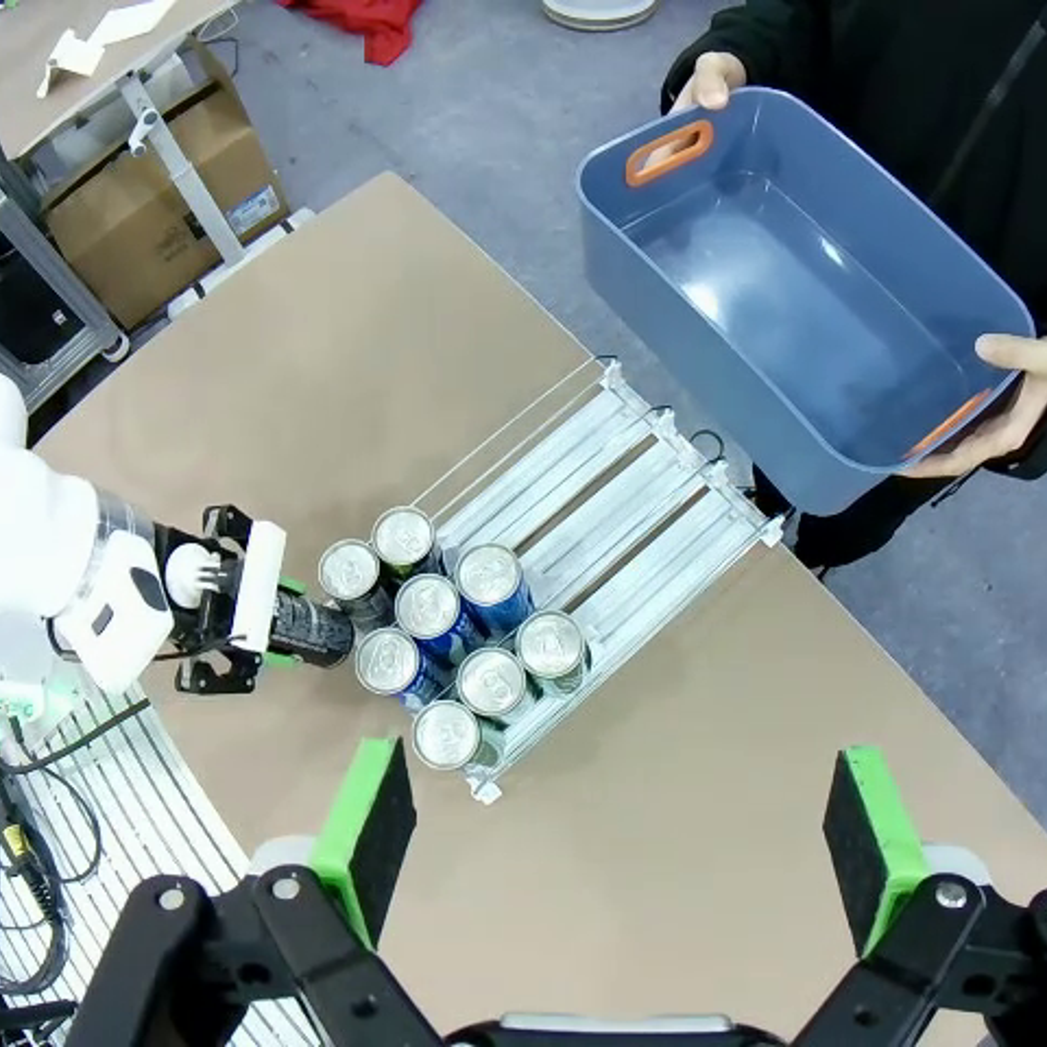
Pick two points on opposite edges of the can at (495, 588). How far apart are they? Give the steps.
Actual span ≈ 4.7 cm
Opposite edges: (467, 602), (522, 575)
Apparent span = √((522 - 467)² + (602 - 575)²) = 61 px
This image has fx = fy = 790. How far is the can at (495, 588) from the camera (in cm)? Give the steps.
Distance = focal length × actual span / apparent span = 790 × 4.7 / 61 = 60.9 cm
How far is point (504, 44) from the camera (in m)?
2.180
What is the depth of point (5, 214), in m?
1.234
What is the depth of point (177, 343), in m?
0.841
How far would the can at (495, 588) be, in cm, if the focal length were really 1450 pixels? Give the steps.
Distance = focal length × actual span / apparent span = 1450 × 4.7 / 61 = 111.7 cm
